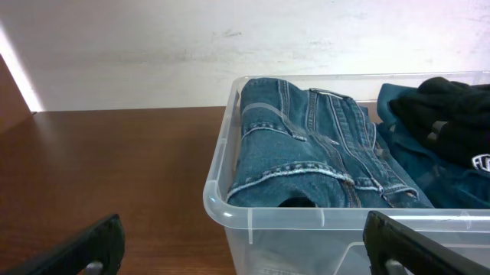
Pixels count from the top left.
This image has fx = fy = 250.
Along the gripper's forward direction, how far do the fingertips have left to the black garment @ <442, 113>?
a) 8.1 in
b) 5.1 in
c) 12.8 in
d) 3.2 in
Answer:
a) 8.1 in
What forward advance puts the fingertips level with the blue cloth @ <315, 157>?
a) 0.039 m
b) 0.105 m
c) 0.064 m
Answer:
b) 0.105 m
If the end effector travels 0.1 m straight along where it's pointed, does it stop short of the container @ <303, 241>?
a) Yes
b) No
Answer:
b) No
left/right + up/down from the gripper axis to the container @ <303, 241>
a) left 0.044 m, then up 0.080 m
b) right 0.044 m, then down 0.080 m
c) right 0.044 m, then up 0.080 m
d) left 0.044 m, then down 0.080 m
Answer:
b) right 0.044 m, then down 0.080 m
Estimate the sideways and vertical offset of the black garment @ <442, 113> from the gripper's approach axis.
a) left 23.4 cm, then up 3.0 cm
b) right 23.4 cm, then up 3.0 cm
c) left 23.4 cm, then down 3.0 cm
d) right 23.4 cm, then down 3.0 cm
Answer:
d) right 23.4 cm, then down 3.0 cm
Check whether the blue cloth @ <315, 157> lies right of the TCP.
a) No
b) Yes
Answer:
b) Yes
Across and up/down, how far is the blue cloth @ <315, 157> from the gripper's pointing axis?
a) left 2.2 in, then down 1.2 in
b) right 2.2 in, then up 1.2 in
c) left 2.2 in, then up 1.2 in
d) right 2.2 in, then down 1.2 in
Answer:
d) right 2.2 in, then down 1.2 in
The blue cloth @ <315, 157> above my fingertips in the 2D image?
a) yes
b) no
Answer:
a) yes
